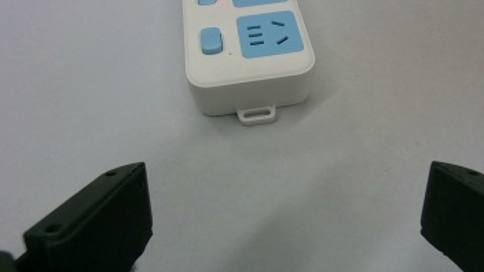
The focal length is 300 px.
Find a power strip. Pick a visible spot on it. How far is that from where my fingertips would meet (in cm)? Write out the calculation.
Where the fingertips would meet: at (289, 169), depth ~ 11.2 cm
Power strip: at (249, 51), depth ~ 16.4 cm
Forward = object depth - fingertip depth = 16.4 - 11.2 = 5.2 cm
Right of the fingertips ~ -1.7 cm
Down from the fingertips ~ -6.2 cm
Distance = sqrt(forward**2 + right**2 + down**2) = sqrt(5.2**2 + (-1.7)**2 + (-6.2)**2) = 8.3 cm
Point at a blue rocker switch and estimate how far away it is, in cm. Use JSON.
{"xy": [211, 36], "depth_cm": 16.8}
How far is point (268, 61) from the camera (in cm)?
16.0
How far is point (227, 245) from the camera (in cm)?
14.2
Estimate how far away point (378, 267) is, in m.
0.136
